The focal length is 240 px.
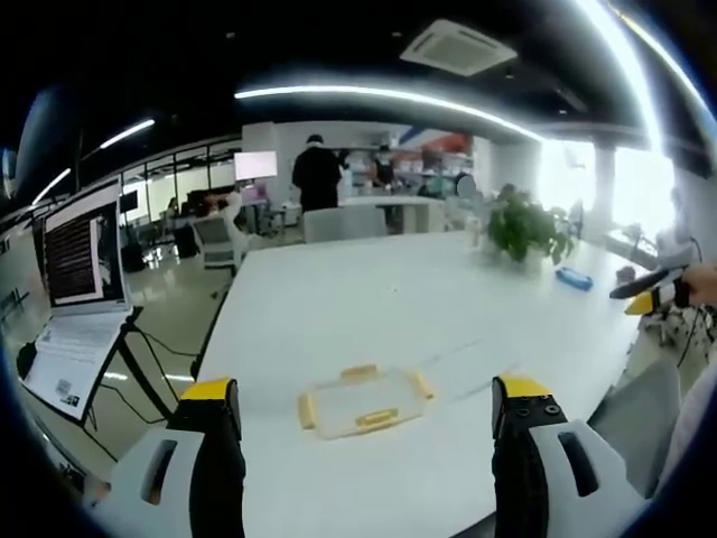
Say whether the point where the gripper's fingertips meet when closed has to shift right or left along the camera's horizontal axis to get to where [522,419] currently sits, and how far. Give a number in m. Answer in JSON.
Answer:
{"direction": "right", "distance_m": 0.061}

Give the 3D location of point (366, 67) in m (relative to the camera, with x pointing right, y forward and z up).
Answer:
(0.016, 2.566, 2.954)

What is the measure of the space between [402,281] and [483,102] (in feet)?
14.65

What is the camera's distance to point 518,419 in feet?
0.20

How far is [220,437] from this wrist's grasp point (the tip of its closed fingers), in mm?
85

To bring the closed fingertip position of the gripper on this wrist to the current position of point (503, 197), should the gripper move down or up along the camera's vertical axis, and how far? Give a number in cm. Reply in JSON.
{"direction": "up", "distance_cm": 34.7}

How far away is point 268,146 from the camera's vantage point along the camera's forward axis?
14.102ft

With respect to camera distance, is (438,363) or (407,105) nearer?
(438,363)

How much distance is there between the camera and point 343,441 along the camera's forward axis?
0.27 meters

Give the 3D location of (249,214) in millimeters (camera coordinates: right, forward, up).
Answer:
(-1667, 3059, 780)

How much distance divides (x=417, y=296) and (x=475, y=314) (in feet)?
0.56

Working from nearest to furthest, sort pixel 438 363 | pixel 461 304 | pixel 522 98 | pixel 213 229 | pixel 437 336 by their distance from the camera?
pixel 438 363
pixel 437 336
pixel 461 304
pixel 213 229
pixel 522 98

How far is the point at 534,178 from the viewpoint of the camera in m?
4.14

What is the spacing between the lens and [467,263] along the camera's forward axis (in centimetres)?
89.2

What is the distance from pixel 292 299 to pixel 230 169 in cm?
534.2

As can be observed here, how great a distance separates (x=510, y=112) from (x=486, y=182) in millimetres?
1977

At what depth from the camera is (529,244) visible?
0.73 m

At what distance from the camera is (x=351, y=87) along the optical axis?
2950 millimetres

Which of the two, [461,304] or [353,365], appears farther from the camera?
[461,304]

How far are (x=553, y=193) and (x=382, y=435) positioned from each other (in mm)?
5699

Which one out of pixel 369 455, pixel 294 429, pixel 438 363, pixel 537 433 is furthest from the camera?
pixel 438 363

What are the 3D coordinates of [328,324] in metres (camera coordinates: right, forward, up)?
(-0.085, 0.536, -0.127)

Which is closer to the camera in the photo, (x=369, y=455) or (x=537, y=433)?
(x=537, y=433)

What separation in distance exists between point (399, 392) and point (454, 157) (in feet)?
17.48

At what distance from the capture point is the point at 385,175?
14.840 feet

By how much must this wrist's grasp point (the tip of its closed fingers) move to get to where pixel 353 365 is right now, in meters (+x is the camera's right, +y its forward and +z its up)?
(-0.020, 0.286, -0.126)

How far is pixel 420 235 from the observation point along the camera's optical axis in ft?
4.29
